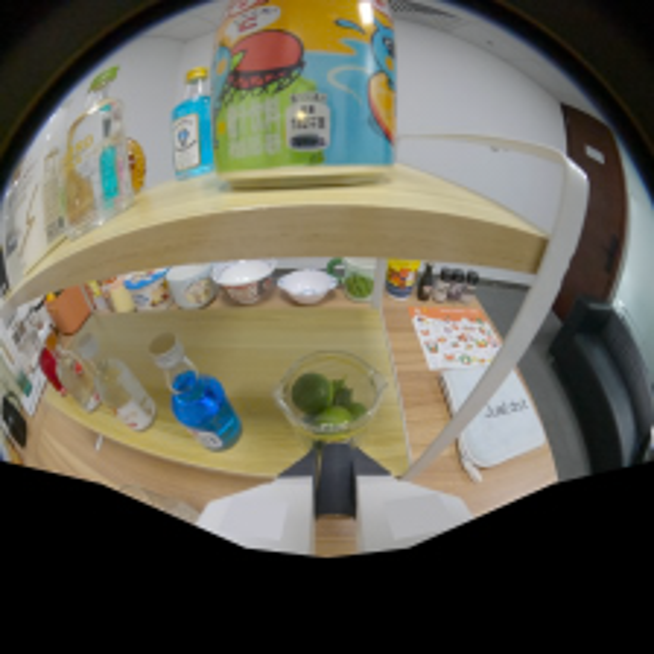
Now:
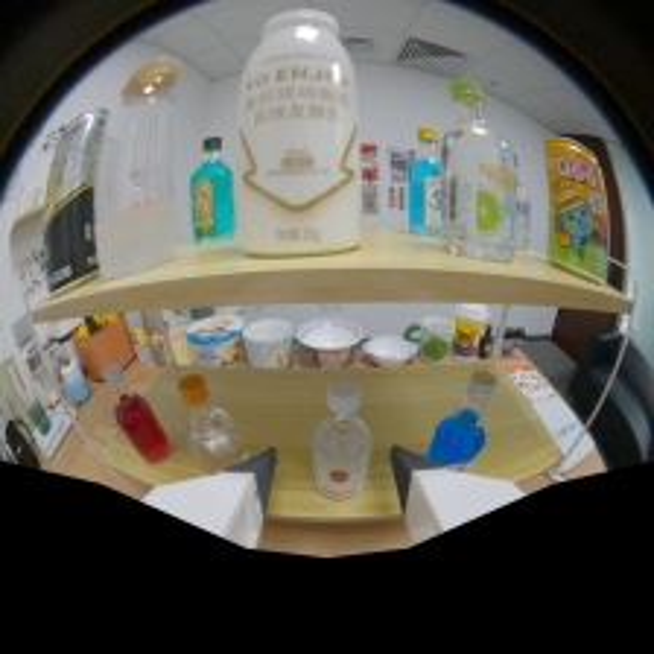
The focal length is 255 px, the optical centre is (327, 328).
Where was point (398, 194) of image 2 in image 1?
hidden
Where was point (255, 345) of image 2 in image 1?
[174, 285]
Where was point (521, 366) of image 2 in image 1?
[469, 315]
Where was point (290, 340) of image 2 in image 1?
[205, 277]
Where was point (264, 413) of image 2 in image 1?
[125, 352]
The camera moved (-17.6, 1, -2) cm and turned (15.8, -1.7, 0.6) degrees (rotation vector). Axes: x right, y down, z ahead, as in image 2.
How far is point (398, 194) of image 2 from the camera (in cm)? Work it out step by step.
In image 1: hidden, so can't triangulate
Depth by eye ≈ 162.8 cm
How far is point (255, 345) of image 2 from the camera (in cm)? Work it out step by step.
In image 1: (174, 285)
Lens distortion: too large to triangulate
Depth by eye ≈ 53.3 cm
